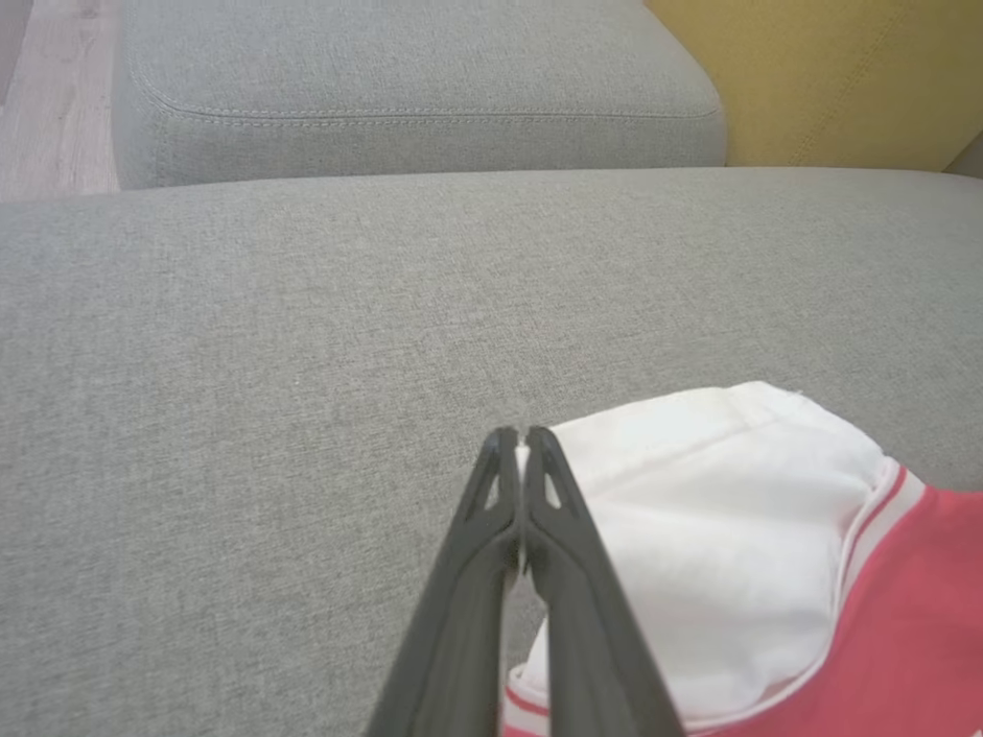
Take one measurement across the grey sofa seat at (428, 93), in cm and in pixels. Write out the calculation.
Real size ≈ 53.2 cm
Edges: (114, 93), (716, 93)
Size in the image = 716 - 114 = 602 px
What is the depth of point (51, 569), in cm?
14.1
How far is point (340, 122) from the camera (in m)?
0.37
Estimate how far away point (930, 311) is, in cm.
29.7
